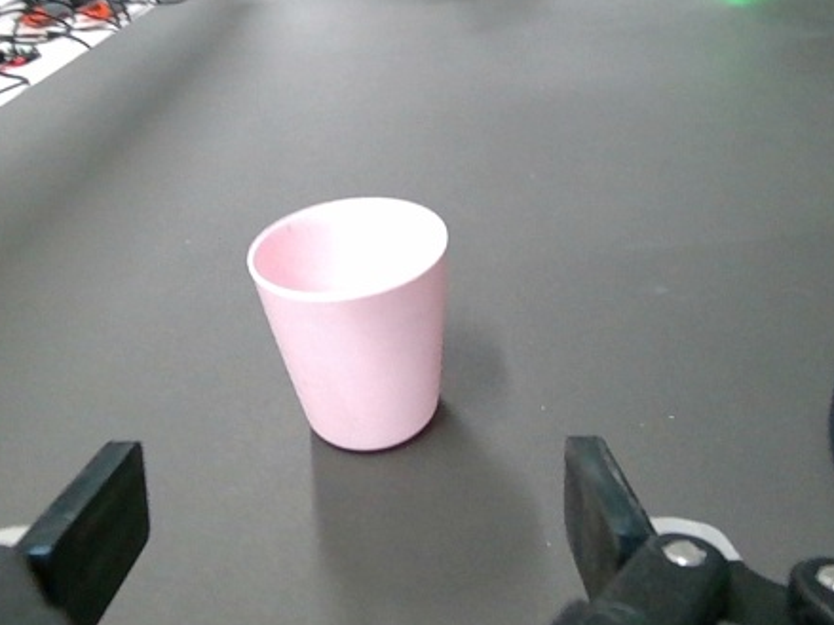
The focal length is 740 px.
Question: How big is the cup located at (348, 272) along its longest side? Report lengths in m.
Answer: Roughly 0.101 m.

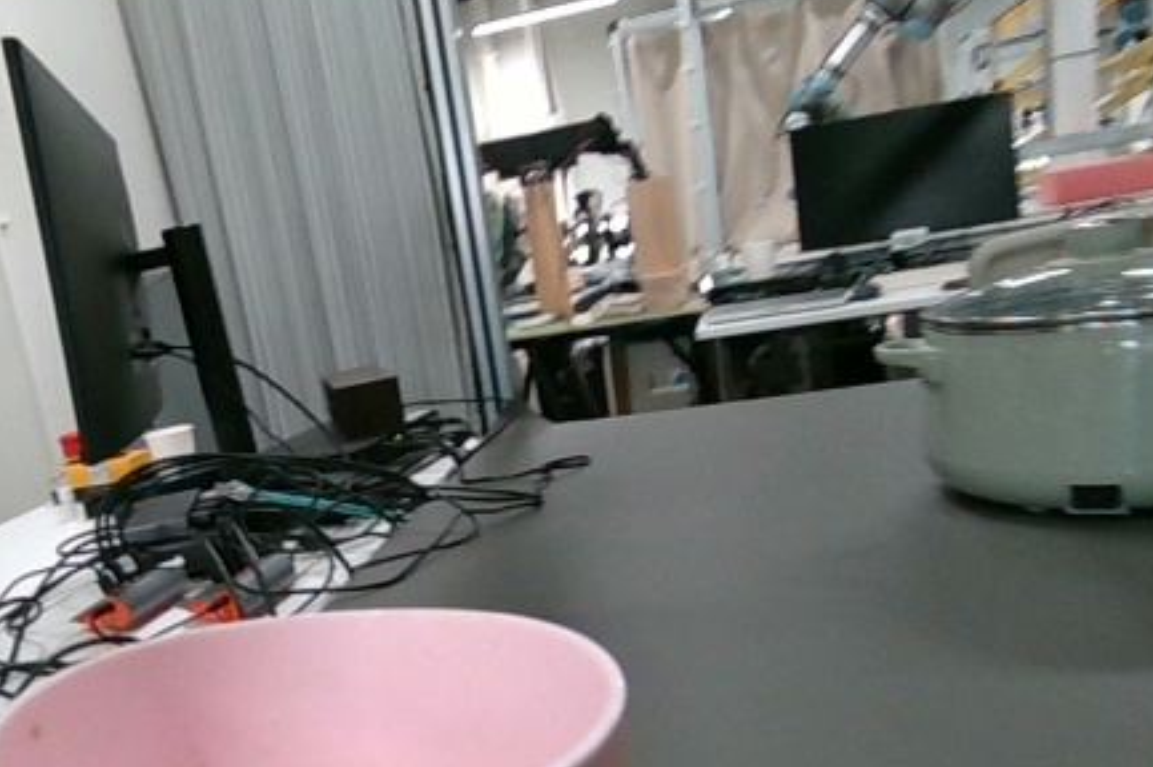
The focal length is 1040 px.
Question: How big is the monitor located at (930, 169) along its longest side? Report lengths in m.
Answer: Roughly 0.568 m.

